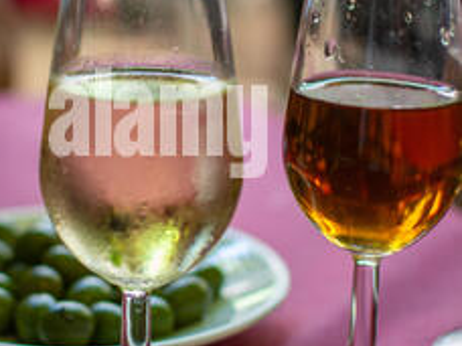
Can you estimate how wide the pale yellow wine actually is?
The real-world width of the pale yellow wine is close to 5.3 cm.
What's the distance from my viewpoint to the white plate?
Looking through the camera, the white plate is about 58.9 cm away.
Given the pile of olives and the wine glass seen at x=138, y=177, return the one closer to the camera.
The nearer to the camera, of the pile of olives and the wine glass seen at x=138, y=177, is the wine glass.
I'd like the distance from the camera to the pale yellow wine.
The camera sees the pale yellow wine at a depth of 50.4 cm.
